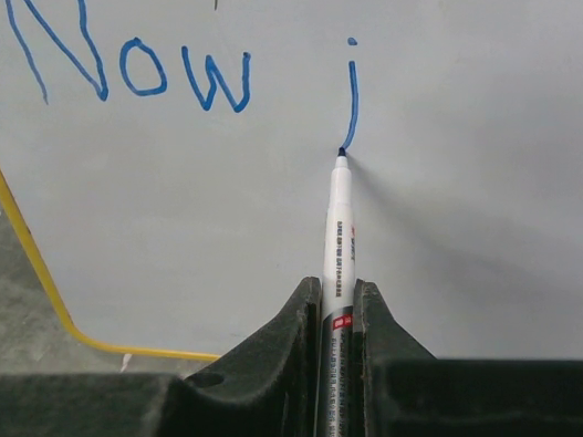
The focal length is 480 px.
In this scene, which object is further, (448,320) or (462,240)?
(448,320)

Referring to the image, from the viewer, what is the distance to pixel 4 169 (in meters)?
0.23

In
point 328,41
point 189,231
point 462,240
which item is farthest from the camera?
point 189,231

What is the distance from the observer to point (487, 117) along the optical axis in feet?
0.57

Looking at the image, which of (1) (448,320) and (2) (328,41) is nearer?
(2) (328,41)

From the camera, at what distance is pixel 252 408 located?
56 millimetres

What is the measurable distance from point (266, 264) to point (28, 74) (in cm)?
12.4

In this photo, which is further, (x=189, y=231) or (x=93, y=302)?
(x=93, y=302)

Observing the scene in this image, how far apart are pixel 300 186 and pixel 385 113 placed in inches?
1.98

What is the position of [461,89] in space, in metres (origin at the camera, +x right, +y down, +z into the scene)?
(0.062, -0.047, 0.168)

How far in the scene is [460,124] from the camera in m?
0.18

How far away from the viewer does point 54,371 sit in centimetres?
33.4

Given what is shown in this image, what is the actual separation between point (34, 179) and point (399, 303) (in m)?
0.18

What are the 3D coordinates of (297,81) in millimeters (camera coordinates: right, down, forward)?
(3, -50, 177)

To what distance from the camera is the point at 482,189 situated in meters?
0.20

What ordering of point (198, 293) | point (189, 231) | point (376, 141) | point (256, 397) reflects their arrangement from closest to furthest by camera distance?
point (256, 397) → point (376, 141) → point (189, 231) → point (198, 293)

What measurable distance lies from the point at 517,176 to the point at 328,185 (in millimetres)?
79

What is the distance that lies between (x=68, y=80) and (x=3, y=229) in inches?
8.08

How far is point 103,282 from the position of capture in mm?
270

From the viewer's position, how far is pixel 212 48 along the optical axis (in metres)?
0.17

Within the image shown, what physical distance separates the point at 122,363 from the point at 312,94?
9.52 inches

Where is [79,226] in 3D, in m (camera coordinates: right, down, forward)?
(-0.099, 0.004, 0.244)

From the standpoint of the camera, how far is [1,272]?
0.35 metres
